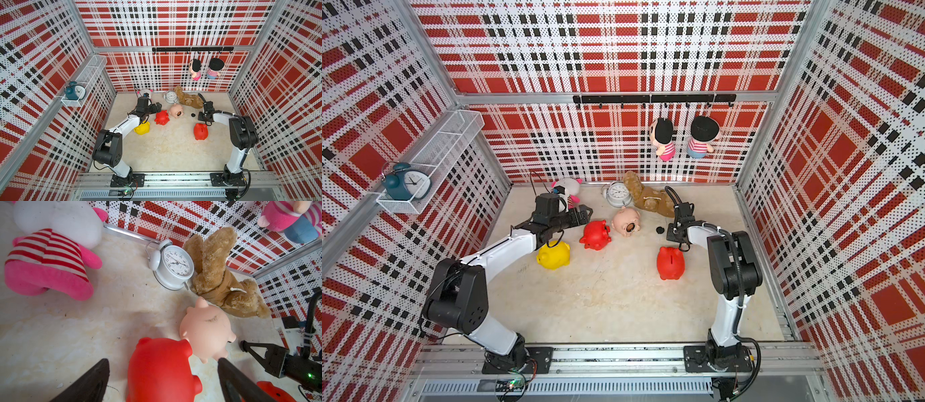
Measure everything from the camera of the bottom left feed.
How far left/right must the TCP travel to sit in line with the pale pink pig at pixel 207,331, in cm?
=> About 9.0 cm to the right.
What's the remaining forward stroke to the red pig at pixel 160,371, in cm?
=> Close to 3.1 cm.
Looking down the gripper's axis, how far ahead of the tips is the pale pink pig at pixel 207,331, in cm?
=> The pale pink pig at pixel 207,331: 11.3 cm.
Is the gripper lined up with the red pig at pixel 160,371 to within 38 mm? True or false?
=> False
